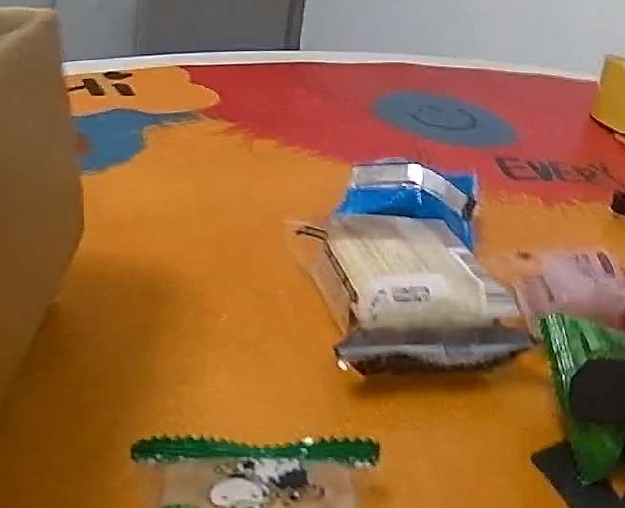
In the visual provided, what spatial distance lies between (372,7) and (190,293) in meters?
1.567

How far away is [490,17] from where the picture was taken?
1295mm

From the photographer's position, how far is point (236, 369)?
22.7 cm

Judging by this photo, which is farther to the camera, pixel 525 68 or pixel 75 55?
pixel 75 55

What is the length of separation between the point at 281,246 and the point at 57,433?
0.428ft

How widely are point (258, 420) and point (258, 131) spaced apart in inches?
8.79

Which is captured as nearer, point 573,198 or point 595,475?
point 595,475

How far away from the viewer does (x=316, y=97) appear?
1.511ft

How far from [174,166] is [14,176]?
175 mm

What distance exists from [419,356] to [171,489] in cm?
9.8

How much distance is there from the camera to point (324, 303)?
0.868 ft

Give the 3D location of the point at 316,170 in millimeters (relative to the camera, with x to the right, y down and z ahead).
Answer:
(2, -42, 361)

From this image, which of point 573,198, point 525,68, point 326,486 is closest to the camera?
point 326,486

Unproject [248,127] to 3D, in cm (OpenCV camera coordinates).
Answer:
(-3.5, -7.2, 39.9)

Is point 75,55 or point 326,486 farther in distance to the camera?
point 75,55

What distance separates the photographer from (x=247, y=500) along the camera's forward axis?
14.7 cm

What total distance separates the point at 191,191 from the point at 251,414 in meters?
0.143

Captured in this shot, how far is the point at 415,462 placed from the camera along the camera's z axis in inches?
7.98

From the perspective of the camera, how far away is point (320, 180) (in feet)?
1.157

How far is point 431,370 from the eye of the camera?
0.232m

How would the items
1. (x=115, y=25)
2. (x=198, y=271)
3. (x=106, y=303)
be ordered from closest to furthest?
(x=106, y=303) → (x=198, y=271) → (x=115, y=25)

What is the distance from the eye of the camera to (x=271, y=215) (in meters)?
0.314

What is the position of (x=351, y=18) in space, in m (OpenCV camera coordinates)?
(0.105, -0.612, 1.787)
